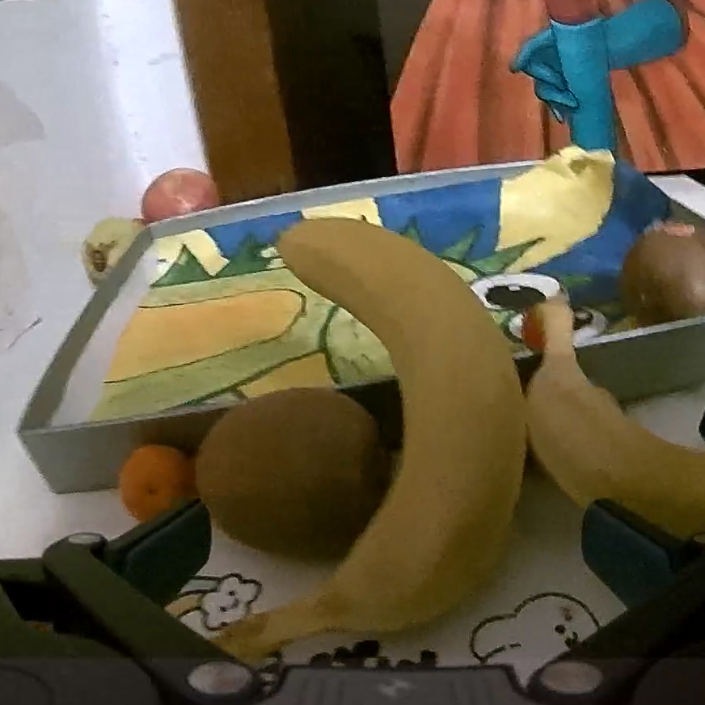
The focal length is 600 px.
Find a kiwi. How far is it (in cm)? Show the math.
Location: (293, 467)
Edge pixels: (292, 389), (292, 556)
Size in the image = 556 - 389 = 167 px
True size ~ 5.4 cm
Depth = focal length * true size / size in the image = 600 * 5.4 / 167 = 19.4 cm
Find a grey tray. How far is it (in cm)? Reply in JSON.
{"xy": [671, 357], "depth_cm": 22.8}
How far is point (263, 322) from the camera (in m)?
0.33
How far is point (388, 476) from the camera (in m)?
0.18
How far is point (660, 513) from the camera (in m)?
0.16
